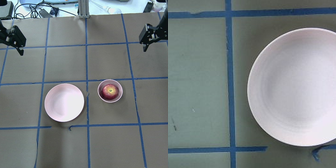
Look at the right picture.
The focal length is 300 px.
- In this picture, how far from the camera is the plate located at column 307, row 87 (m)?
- Maybe 0.51 m.
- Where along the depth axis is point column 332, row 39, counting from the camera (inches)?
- The camera is 19 in from point column 332, row 39.
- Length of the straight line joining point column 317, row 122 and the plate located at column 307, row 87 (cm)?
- ~7 cm
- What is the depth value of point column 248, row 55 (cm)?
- It's roughly 50 cm from the lens.
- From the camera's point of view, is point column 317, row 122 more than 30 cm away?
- Yes
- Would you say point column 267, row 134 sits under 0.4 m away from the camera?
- No
